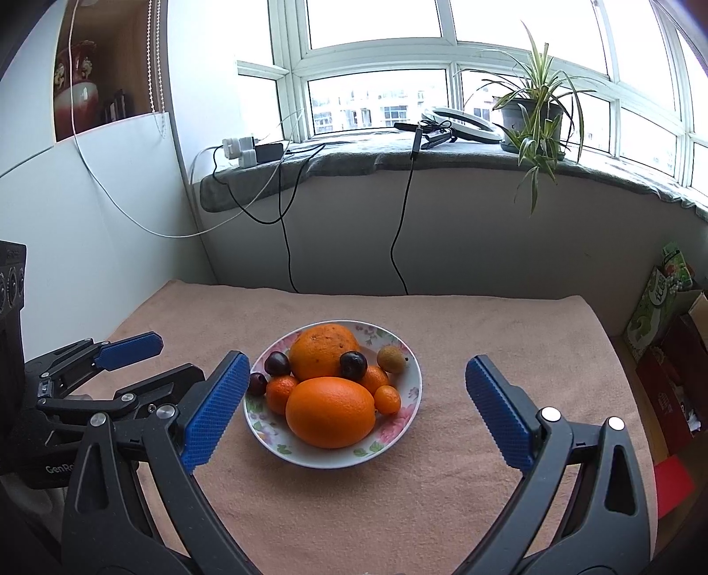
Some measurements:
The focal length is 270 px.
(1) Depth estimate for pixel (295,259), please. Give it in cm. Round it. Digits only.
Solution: 58
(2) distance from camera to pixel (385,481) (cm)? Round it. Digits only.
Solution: 18
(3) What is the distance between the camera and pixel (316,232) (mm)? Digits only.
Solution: 532
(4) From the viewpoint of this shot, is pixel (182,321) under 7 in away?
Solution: No.
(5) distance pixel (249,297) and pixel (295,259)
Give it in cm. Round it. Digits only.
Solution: 16
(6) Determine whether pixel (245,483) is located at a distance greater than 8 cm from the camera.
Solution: Yes.
